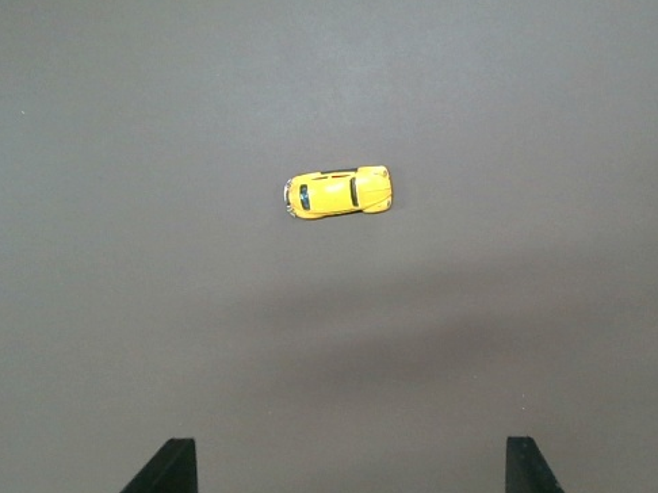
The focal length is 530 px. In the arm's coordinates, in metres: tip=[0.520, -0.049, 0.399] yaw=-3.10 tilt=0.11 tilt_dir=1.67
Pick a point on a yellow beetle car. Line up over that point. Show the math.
Yellow beetle car: pixel (320, 194)
Going straight down, the gripper lands at: (374, 231)
Error right in the image ≈ -0.052 m
Error up in the image ≈ 0.044 m
Image right, in the arm's axes = (cos(yaw), sin(yaw)) = (cos(-3.10), sin(-3.10)) = (-0.999, -0.042)
Image up, in the arm's axes = (-sin(yaw), cos(yaw)) = (0.042, -0.999)
Move = error right * image right + error up * image up = -0.052 * (-0.999, -0.042) + 0.044 * (0.042, -0.999) = (0.054, -0.042) m
New position = tip + move = (0.520, -0.049) + (0.054, -0.042) = (0.574, -0.091) m
Length of the move = sqrt(0.054^2 + (-0.042)^2) = 0.068 m
Lined up before the move (within 0.02 m)? 0.068 >= 0.02, so no
